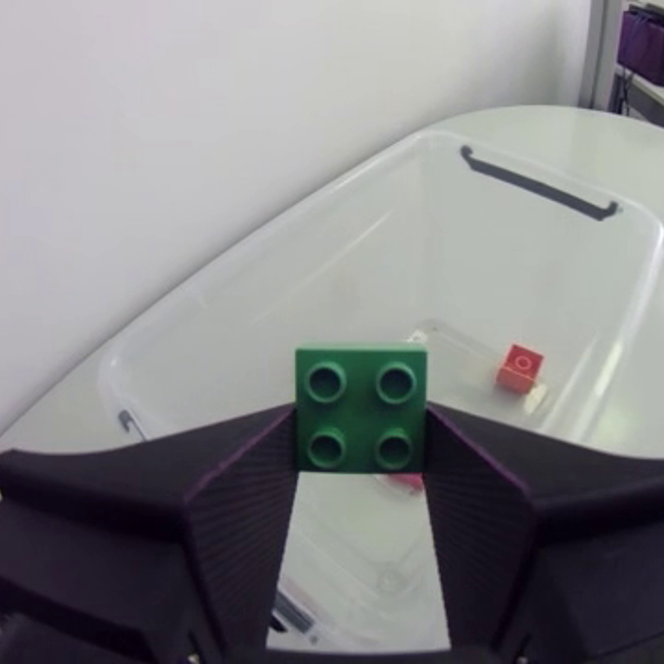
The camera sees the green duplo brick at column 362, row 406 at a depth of 10.0 centimetres.
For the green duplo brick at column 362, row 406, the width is 3.2 centimetres.
